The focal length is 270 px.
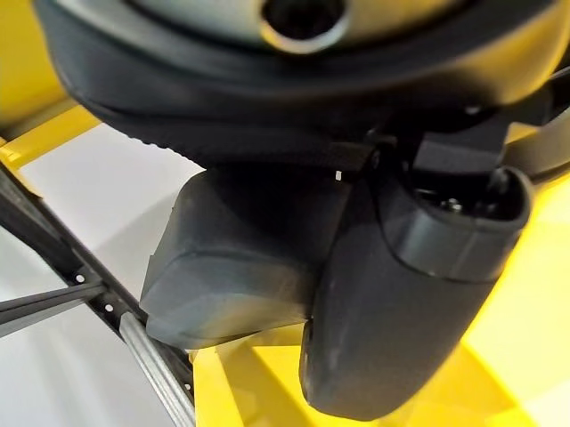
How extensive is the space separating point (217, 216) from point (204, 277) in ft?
0.06

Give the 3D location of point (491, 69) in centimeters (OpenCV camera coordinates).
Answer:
(3.4, -2.7, 4.7)

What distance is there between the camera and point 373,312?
2.53 inches

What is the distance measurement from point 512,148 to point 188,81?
175 mm

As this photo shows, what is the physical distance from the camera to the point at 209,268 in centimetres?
7.7

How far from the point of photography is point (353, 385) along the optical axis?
7.6 centimetres

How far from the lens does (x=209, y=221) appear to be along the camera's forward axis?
3.13 inches

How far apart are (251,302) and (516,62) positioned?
0.264ft

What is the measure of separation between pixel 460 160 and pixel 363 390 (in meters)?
0.07

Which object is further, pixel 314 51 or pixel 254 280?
pixel 254 280

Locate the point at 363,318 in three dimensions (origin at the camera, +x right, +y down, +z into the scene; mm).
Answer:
(16, 23, 65)

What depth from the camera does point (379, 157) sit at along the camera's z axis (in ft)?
0.20

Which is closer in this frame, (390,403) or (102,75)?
(102,75)

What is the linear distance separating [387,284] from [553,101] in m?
0.16

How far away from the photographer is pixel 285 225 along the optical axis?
0.08m

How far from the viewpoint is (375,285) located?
61mm

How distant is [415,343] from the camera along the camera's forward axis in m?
0.07

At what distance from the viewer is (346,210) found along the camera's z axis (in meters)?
0.07

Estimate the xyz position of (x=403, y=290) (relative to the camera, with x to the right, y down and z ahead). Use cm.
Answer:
(2.4, 1.5, 6.0)

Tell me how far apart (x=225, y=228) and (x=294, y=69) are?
46 millimetres
